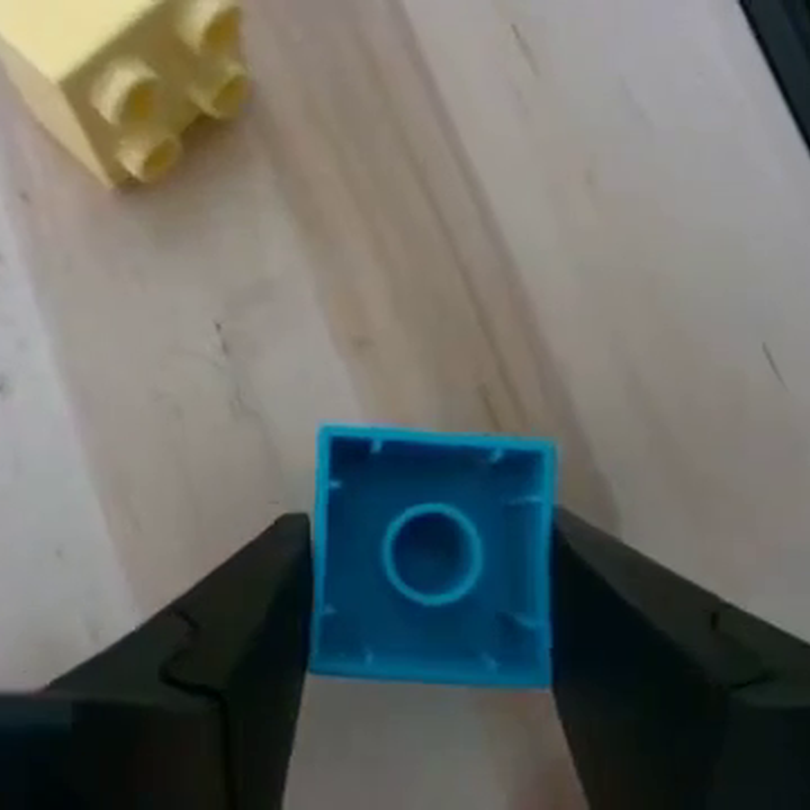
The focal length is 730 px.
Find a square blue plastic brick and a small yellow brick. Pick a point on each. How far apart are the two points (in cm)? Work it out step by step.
Square blue plastic brick: at (433, 498), depth ≈ 10.0 cm
Small yellow brick: at (122, 66), depth ≈ 9.5 cm
Difference in the image plane ≈ 7.1 cm
Depth difference = 10.0 − 9.5 = 0.5 cm
Straight-line distance = √(difference in the image plane² + depth difference²) = √(7.1² + 0.5²) = 7.1 cm
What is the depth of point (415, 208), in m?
0.126
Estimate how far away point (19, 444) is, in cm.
11.3
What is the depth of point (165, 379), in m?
0.117
